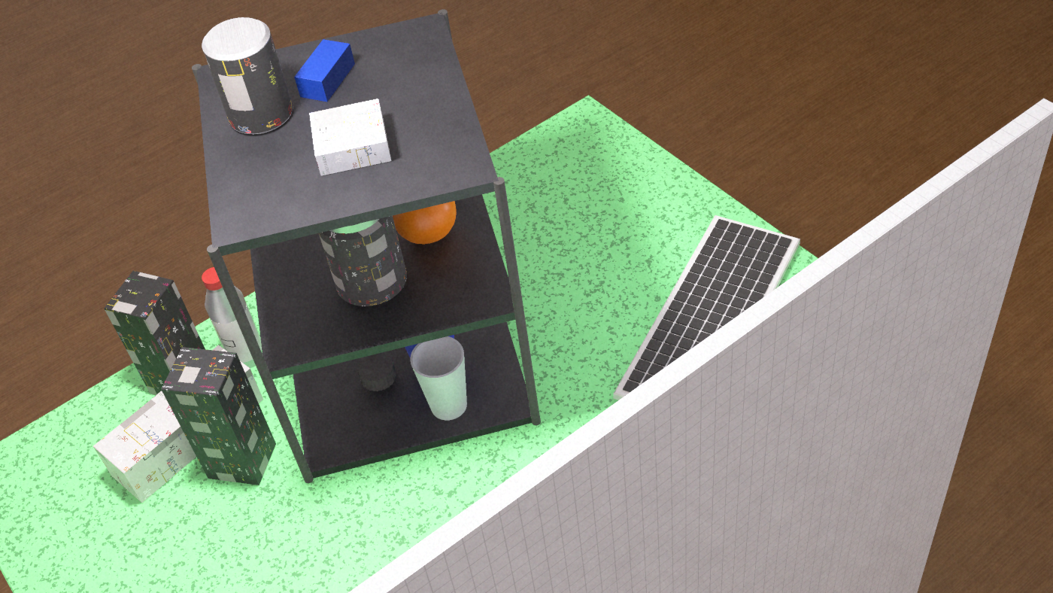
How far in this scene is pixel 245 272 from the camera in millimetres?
3153

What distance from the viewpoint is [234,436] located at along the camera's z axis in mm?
1487

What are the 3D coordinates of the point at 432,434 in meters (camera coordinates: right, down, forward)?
(-0.123, 0.179, 1.578)

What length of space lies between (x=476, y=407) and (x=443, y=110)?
1.410 ft

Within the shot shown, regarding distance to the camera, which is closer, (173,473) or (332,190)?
(332,190)

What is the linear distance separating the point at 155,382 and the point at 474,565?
787mm

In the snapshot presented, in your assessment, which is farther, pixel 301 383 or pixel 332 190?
pixel 301 383

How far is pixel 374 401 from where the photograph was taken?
1624 millimetres

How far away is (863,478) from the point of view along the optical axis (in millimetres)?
1530

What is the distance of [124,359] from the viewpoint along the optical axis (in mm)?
2995

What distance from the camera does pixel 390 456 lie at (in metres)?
1.572

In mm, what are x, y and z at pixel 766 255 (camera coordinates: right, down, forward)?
(341, -58, 1724)

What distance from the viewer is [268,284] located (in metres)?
1.496

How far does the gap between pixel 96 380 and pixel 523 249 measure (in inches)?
62.20

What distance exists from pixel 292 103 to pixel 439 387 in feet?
1.295

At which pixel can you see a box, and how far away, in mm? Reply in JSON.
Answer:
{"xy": [349, 137], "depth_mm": 1297}

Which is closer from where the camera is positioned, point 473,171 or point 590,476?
point 590,476

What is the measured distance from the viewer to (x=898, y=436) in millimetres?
1522
